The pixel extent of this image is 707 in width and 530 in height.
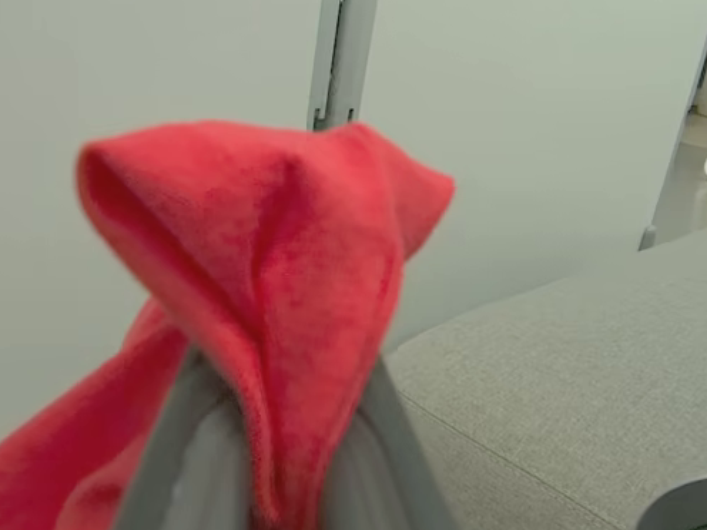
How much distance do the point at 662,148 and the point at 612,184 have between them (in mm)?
194

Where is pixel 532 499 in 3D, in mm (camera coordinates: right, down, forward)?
(120, 159, 501)

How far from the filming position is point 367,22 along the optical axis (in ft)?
2.58

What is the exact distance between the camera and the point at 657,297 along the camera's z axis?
0.77m

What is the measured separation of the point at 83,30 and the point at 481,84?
23.38 inches

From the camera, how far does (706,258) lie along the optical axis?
926 mm

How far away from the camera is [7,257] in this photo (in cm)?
58.0

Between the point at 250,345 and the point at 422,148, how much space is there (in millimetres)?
879

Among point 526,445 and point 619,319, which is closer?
point 526,445

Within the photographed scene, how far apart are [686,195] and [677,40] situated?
2.23 m

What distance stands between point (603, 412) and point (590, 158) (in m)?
0.84

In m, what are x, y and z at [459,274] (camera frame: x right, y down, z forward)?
(0.166, 0.012, 1.133)

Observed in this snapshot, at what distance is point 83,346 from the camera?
67.3cm

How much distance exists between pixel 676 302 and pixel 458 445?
349 millimetres

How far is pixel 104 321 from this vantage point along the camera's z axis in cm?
68.1

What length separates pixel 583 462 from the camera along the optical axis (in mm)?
510

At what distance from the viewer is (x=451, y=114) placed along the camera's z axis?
3.156 ft

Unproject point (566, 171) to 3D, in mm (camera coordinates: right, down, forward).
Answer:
(367, -165, 1255)

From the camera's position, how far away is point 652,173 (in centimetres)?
151.1
